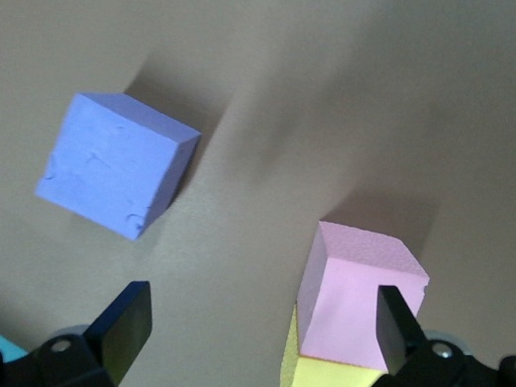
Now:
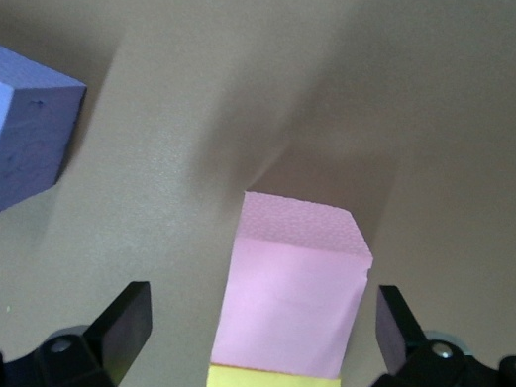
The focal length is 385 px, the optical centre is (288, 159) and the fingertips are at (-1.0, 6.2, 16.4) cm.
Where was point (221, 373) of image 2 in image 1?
[306, 364]
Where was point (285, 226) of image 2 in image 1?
[359, 250]
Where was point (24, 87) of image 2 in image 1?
[181, 141]
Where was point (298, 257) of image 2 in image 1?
[374, 275]
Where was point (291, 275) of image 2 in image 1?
[368, 289]
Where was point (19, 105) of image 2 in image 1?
[176, 154]
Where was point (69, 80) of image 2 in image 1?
[193, 131]
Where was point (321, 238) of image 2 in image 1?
[388, 260]
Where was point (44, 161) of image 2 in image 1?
[169, 192]
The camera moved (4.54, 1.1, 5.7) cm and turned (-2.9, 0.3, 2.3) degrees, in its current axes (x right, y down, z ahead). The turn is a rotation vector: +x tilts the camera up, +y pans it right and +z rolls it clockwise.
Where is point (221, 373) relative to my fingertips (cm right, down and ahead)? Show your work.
Match in image 1: (306, 364)
Lens distortion: small
With the camera's turn undone = (306, 364) rotated by (2.9, -0.3, -2.3) degrees = (311, 339)
Shift in x = 311 - 221 = 90 px
Pixels from centre = 311 - 288 = 23 px
Depth = (focal length * move right - pixels from centre * move ahead) / shift = (385 * 4.54 - 23 * 5.7) / 90 = (1747.9 - 131.1) / 90 = 1616.8 / 90 = 18.0 cm
Right of the camera = (x - centre x) * depth / focal length = (221 - 288) * 18.0 / 385 = -3.1 cm
Down from the camera = (y - centre y) * depth / focal length = (373 - 159) * 18.0 / 385 = 10.0 cm
From the fingertips = (right, down, depth) - fingertips = (-3.1, 10.0, 18.0) - (-1.0, 6.2, 16.4) = (-2.1, 3.8, 1.6) cm
Between the fingers? no
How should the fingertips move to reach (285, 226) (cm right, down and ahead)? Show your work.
Match in image 1: (359, 250)
Lens distortion: small
With the camera's turn undone = (359, 250) rotated by (2.9, -0.3, -2.3) degrees = (359, 227)
Shift in x = 359 - 285 = 74 px
Pixels from centre = 359 - 288 = 71 px
Depth = (focal length * move right - pixels from centre * move ahead) / shift = (385 * 4.54 - 71 * 5.7) / 74 = (1747.9 - 404.7) / 74 = 1343.2 / 74 = 18.2 cm
Right of the camera = (x - centre x) * depth / focal length = (285 - 288) * 18.2 / 385 = -0.1 cm
Down from the camera = (y - centre y) * depth / focal length = (226 - 159) * 18.2 / 385 = 3.2 cm
From the fingertips = (right, down, depth) - fingertips = (-0.1, 3.2, 18.2) - (-1.0, 6.2, 16.4) = (0.9, -3.0, 1.8) cm
Between the fingers? no
